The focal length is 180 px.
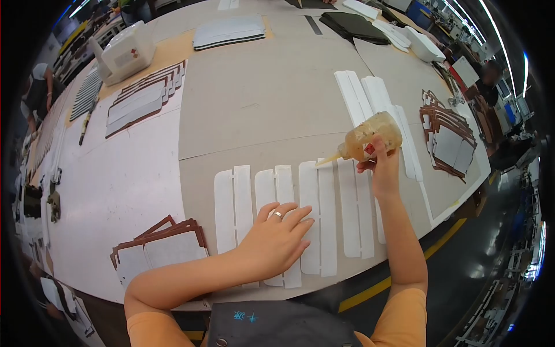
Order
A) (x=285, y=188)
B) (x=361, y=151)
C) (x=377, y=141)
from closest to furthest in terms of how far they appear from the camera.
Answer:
(x=377, y=141) < (x=361, y=151) < (x=285, y=188)

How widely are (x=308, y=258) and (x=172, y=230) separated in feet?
0.840

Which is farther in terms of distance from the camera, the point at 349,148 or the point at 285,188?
the point at 285,188

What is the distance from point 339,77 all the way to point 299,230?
40.6cm

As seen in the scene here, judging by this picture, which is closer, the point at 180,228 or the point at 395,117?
the point at 180,228

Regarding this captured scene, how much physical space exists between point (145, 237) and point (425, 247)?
1.884 m

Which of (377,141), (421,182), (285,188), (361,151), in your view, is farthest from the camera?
(421,182)

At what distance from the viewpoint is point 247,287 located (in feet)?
0.895

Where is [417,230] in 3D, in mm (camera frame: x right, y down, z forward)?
(335, 124, 332)

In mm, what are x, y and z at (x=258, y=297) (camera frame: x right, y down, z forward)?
(-41, 211, 266)

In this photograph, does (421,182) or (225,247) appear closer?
(225,247)

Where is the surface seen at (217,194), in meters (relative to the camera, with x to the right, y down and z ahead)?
(-0.119, 0.027, 0.314)

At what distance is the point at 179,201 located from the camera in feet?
0.991

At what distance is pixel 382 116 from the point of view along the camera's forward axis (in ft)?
0.788

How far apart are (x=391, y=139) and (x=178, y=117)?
43.9 cm

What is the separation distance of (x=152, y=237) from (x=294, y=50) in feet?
1.931

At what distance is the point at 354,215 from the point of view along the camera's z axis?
1.072ft

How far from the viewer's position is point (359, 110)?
1.264 feet

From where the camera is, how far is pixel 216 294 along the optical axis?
0.866 feet

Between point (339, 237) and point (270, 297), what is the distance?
0.172m

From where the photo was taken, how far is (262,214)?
249 mm

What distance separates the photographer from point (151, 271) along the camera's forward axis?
0.586 feet

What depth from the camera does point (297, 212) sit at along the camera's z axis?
255mm
